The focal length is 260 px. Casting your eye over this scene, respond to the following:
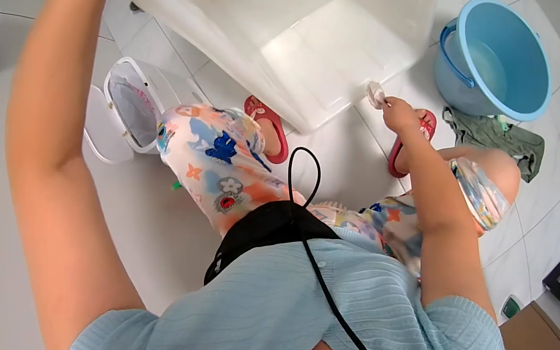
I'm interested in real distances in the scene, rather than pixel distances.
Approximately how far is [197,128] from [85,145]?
324 millimetres

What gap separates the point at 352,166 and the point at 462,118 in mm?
418

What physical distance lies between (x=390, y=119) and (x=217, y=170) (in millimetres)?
351

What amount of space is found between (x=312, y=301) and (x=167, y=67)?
2.909 feet

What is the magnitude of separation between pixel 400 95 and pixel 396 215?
0.48 metres

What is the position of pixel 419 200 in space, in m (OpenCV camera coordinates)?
(0.218, 0.035, 0.369)

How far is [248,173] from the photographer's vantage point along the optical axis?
0.47 metres

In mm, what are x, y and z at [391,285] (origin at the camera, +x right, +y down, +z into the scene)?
(123, 117, 250)

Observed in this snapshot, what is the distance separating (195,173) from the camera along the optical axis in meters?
0.43

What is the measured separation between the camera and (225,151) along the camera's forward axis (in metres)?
0.44

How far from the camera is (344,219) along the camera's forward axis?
447 millimetres

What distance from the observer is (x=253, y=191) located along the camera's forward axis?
18.77 inches

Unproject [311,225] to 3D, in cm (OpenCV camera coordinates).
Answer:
(5.1, 8.0, 41.4)

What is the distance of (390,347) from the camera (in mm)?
188

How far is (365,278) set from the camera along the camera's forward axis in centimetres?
27.5

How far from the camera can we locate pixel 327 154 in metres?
0.84

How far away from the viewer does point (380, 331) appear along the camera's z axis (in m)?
0.21
